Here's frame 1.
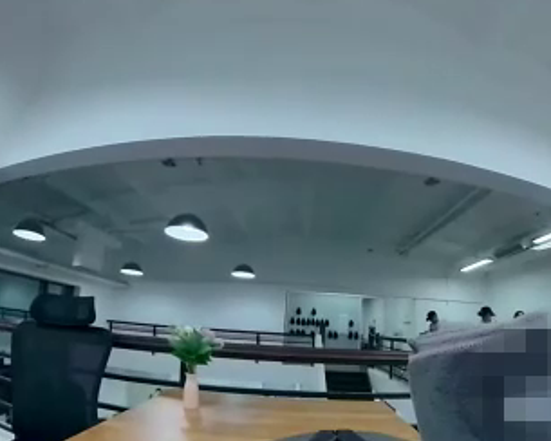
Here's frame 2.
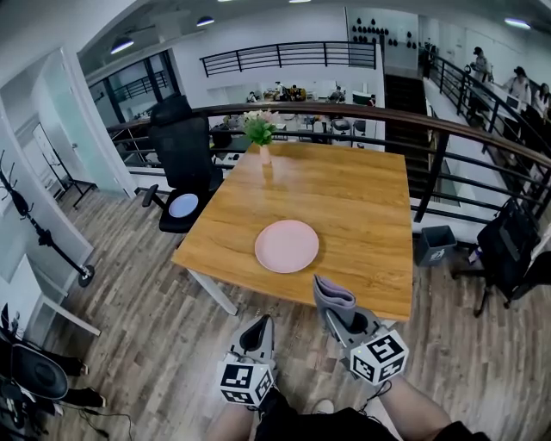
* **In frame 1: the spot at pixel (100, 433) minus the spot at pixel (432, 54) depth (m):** -1.3
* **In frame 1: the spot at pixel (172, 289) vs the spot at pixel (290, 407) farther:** spot at pixel (172, 289)
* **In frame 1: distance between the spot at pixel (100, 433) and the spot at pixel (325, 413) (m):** 0.8
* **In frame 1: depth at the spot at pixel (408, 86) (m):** 1.8
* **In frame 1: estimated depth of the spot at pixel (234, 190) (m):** 4.4
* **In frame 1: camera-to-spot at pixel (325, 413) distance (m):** 0.9
